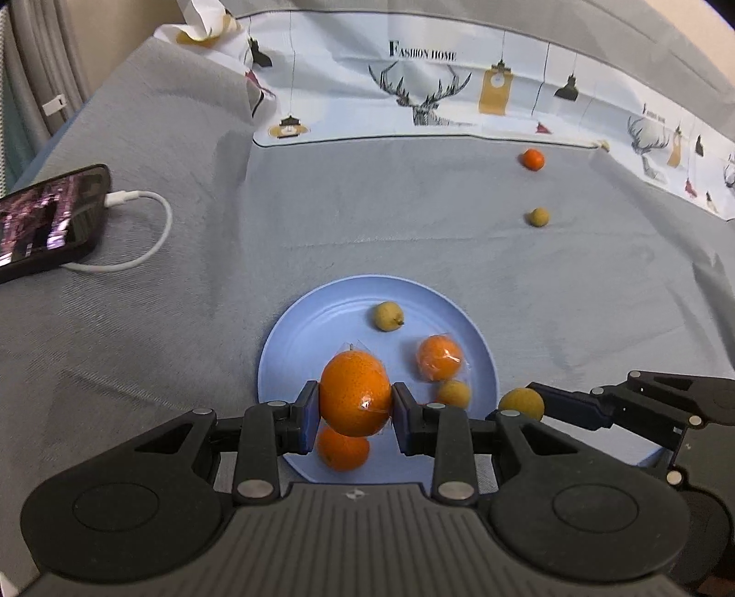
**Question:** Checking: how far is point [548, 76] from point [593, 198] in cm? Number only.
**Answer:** 26.8

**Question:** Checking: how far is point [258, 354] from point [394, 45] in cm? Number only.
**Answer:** 52.7

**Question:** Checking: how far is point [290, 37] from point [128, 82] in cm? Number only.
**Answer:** 31.4

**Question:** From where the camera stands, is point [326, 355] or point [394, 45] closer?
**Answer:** point [326, 355]

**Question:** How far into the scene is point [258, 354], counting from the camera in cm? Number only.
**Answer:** 27.2

